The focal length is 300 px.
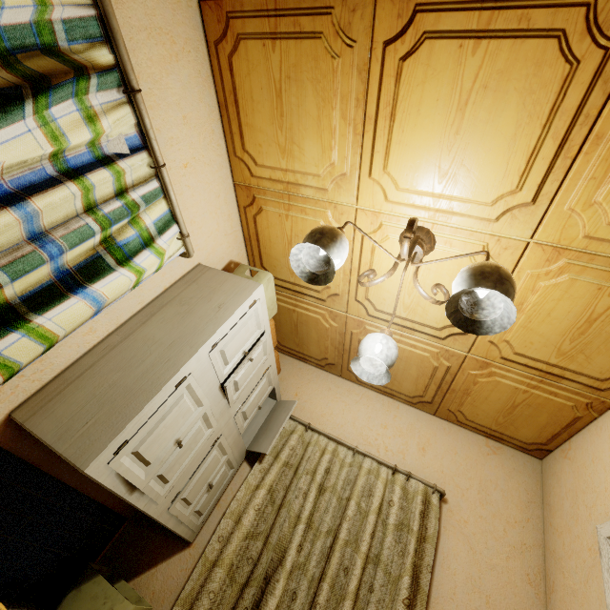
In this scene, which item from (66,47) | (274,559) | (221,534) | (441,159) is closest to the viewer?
(66,47)

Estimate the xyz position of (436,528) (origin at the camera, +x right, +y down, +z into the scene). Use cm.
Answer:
(82, 140, 191)

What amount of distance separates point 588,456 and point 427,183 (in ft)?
6.03

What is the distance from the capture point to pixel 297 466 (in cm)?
222

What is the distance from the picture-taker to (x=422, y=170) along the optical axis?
4.61 ft

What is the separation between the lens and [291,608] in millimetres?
1684

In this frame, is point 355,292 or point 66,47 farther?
point 355,292

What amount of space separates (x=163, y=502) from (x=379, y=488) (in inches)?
53.0

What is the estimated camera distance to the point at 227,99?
1.63m

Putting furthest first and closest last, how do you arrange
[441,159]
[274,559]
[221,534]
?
[221,534] > [274,559] > [441,159]

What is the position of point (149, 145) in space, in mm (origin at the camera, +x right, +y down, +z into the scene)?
(-661, -677, 1293)

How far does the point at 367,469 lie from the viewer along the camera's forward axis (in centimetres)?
216

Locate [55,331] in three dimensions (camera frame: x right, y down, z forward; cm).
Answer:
(-95, 10, 116)

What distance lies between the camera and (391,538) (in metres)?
1.86

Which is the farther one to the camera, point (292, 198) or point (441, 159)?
point (292, 198)

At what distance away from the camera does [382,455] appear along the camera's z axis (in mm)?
2320

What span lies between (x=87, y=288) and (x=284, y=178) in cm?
115

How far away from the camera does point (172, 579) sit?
6.04 feet

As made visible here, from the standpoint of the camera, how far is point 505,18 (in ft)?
3.29

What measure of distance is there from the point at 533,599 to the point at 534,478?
27.6 inches

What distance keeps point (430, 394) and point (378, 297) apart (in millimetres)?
966

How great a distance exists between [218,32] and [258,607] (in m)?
2.91

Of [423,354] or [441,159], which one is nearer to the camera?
[441,159]
